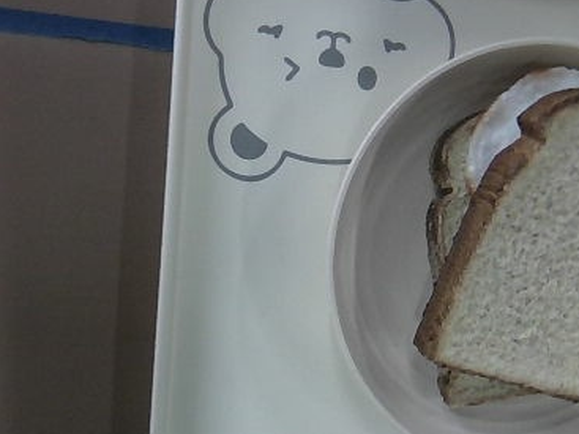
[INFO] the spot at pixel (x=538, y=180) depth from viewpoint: 30 centimetres
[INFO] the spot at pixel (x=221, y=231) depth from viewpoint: 34 centimetres
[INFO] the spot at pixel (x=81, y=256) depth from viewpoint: 34 centimetres
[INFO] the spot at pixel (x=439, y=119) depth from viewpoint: 34 centimetres
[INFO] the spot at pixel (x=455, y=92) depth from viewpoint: 34 centimetres
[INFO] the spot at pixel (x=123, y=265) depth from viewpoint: 34 centimetres
